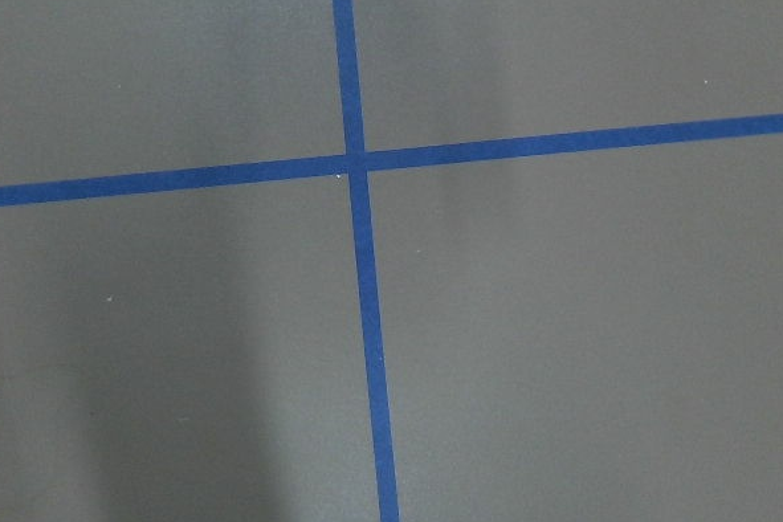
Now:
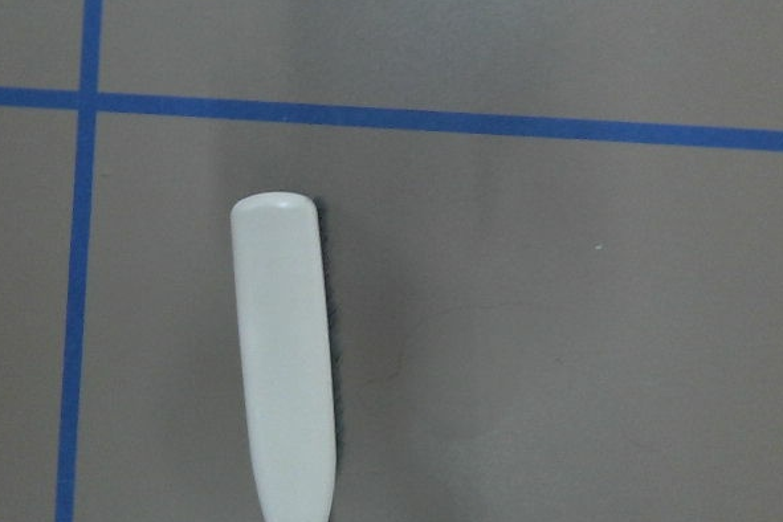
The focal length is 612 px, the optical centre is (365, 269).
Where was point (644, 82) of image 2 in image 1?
[121, 136]
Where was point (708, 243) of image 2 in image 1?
[214, 279]
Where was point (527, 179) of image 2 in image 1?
[29, 246]
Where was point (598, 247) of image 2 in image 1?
[111, 300]
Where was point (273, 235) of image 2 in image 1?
out of view
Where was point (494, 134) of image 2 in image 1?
out of view
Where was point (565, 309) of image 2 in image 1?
[91, 365]
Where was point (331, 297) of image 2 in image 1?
out of view
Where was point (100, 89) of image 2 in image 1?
out of view
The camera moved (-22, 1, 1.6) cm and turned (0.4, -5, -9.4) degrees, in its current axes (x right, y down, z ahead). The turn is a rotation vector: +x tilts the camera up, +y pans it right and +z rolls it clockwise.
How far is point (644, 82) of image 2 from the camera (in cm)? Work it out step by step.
Same point in image 1: (121, 136)
Lens distortion: small
Without the rotation = (121, 136) rotated by (-0.4, 5, 9.4) degrees = (205, 112)
Disparity in x = 205 - 644 = -439 px
Pixels from centre = 205 - 365 = -160 px
Depth = (focal length * move right - pixels from centre * move ahead) / disparity = (612 * (-22) - (-160) * 1.6) / (-439) = (-13464 - (-256)) / (-439) = -13208 / (-439) = 30.1 cm
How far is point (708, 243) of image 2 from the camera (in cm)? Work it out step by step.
Same point in image 1: (214, 279)
Lens distortion: small
Without the rotation = (214, 279) rotated by (-0.4, 5, 9.4) degrees = (269, 263)
Disparity in x = 269 - 708 = -439 px
Pixels from centre = 269 - 365 = -96 px
Depth = (focal length * move right - pixels from centre * move ahead) / disparity = (612 * (-22) - (-96) * 1.6) / (-439) = (-13464 - (-153.6)) / (-439) = -13310.4 / (-439) = 30.3 cm
